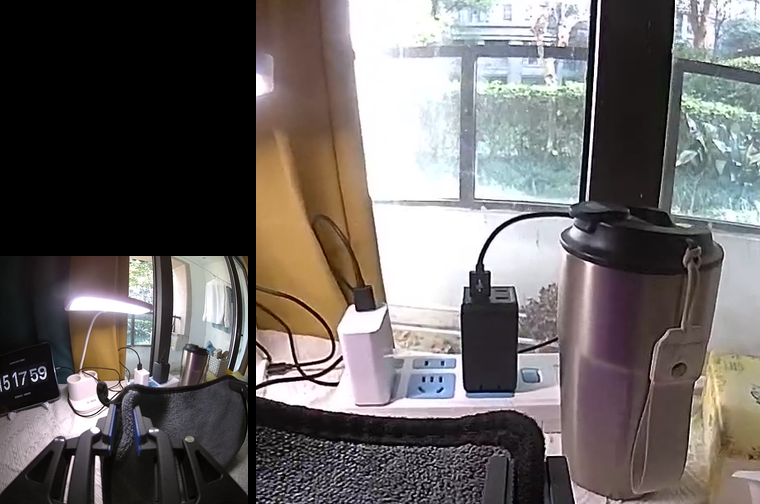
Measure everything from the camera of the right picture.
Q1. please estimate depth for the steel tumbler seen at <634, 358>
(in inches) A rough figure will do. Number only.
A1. 9

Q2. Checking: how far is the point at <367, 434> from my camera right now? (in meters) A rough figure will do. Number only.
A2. 0.13

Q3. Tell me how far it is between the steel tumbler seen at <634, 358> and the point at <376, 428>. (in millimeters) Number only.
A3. 148

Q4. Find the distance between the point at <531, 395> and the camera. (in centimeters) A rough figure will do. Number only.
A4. 34

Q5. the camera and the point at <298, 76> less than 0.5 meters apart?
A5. yes

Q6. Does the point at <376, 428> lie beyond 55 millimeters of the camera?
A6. yes

